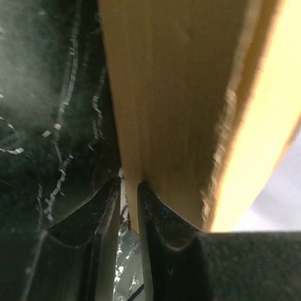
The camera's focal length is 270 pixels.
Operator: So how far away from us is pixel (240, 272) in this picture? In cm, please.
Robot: 3.1 centimetres
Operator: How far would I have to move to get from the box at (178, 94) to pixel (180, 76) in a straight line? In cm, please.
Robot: 0.7 centimetres
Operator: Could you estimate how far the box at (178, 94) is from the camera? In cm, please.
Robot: 9.3 centimetres
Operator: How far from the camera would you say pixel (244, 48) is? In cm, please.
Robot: 6.9 centimetres
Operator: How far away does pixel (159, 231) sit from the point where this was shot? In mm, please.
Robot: 77 millimetres
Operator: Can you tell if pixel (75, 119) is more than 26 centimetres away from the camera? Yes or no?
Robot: no
